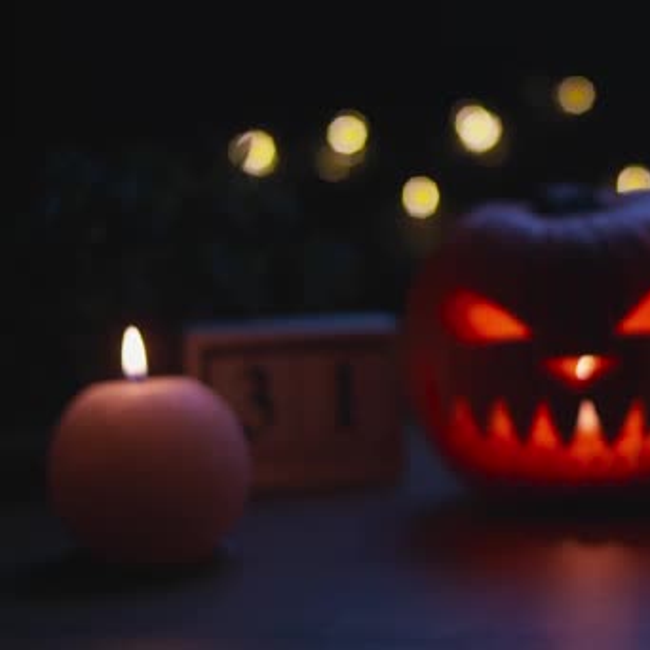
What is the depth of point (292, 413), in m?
1.06
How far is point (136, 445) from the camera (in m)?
0.93
